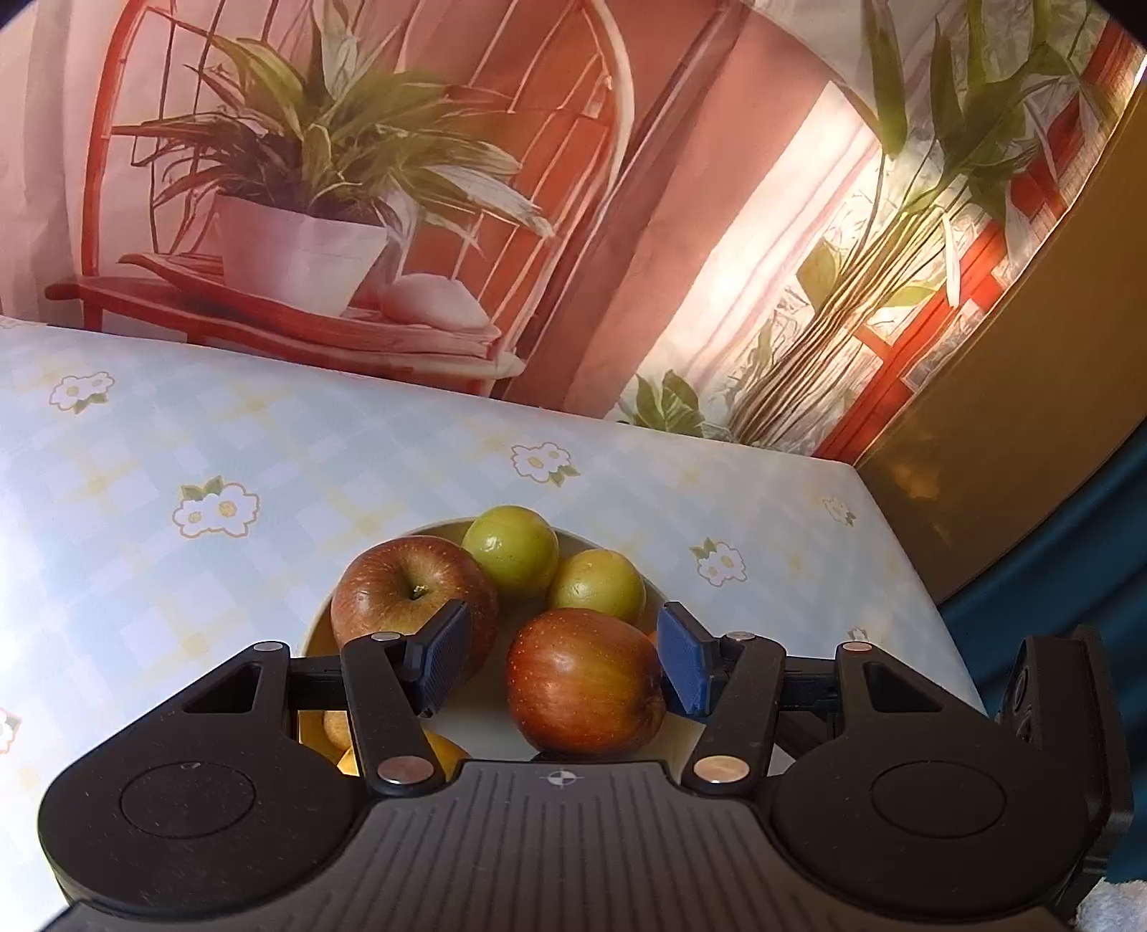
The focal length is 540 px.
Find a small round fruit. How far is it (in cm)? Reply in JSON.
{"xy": [511, 542], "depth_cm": 22.7}
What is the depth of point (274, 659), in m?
0.084
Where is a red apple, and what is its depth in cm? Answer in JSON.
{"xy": [396, 583], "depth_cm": 18.2}
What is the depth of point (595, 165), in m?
0.333
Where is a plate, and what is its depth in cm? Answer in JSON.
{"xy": [475, 720], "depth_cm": 21.3}
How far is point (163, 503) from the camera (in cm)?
21.2
